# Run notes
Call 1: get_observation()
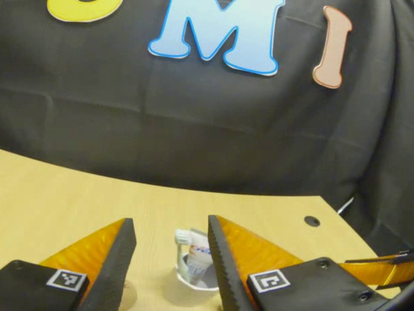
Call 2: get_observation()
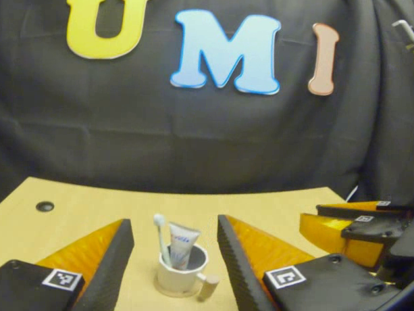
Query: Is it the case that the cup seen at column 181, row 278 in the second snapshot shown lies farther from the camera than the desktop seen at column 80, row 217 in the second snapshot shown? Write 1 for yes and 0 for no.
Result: 0
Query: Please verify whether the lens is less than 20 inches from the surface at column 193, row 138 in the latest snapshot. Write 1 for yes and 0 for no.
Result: 0
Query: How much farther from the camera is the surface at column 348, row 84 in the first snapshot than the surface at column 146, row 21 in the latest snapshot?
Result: 4.3 inches
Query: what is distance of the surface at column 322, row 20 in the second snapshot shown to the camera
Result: 32.3 inches
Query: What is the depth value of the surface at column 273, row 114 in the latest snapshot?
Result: 37.3 inches
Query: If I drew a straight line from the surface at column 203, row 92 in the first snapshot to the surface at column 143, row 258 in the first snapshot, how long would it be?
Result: 24.8 inches
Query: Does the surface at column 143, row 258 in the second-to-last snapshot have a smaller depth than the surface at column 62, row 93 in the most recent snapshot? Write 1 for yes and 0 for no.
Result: 1
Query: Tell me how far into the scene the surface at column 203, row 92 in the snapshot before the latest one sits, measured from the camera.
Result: 29.2 inches
